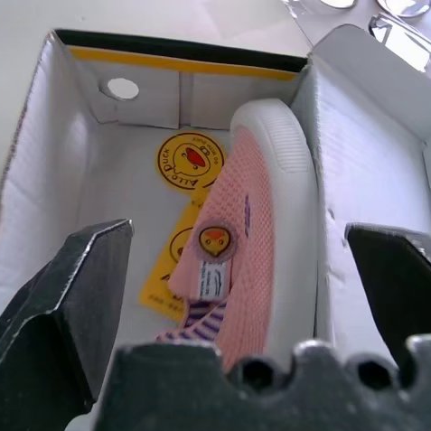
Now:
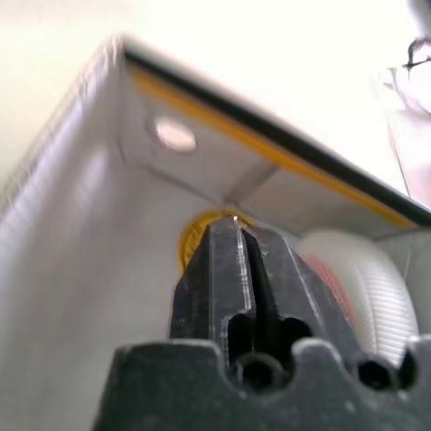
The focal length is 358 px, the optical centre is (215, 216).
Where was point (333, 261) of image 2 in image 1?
[245, 119]
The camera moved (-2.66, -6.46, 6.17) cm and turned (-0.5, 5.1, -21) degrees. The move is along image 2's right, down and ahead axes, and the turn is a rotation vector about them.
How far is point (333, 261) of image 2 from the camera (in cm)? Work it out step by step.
Same point in image 1: (245, 119)
Lens distortion: small
With the camera's turn undone = (245, 119) rotated by (0.5, -5.1, 21) degrees = (247, 128)
Shift in y = 128 − 261 = -133 px
Pixels from centre = 128 − 216 = -88 px
Depth = (focal length × move down − pixels from centre × move ahead) ÷ shift = (358 × (-6.46) − (-88) × 6.17) ÷ (-133) = (-2312.68 − (-542.96)) ÷ (-133) = -1769.72 ÷ (-133) = 13.3 cm
